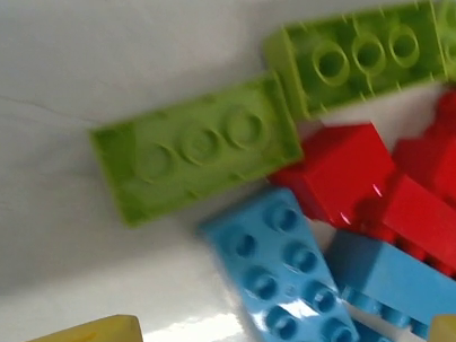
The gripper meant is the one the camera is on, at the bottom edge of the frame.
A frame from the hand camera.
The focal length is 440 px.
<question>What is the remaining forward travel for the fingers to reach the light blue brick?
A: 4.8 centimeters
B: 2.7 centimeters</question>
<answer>A</answer>
